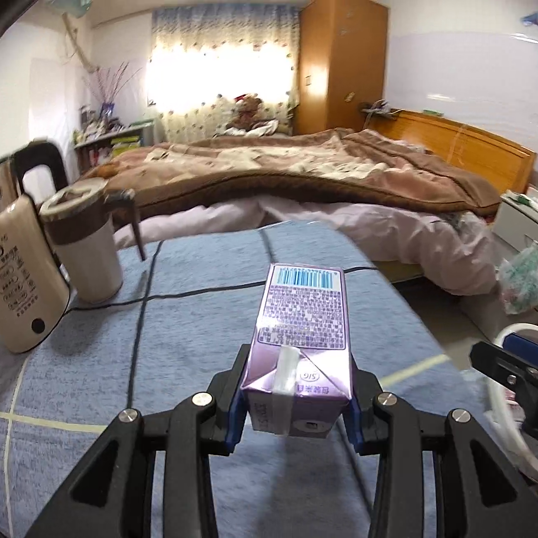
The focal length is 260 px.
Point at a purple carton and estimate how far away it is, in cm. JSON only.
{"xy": [297, 376], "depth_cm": 8.0}
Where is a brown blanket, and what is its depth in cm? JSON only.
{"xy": [337, 165], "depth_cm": 102.6}
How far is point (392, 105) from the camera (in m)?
1.628
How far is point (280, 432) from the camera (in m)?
0.099
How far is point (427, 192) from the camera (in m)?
0.756
